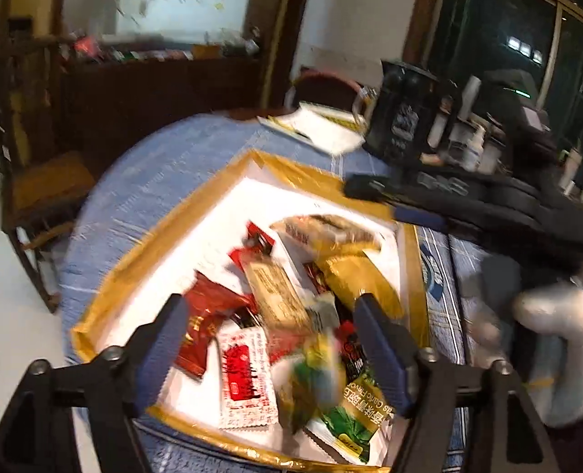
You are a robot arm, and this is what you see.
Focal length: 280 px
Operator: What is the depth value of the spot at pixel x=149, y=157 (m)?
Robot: It's roughly 0.398 m from the lens.
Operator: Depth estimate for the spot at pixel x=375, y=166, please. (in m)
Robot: Estimated at 0.544 m.
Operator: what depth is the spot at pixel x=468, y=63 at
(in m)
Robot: Roughly 1.198 m from the viewpoint.
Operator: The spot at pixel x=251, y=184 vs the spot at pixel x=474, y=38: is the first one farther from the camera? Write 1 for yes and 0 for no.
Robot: 0
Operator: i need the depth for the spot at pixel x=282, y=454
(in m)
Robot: Its depth is about 0.134 m.
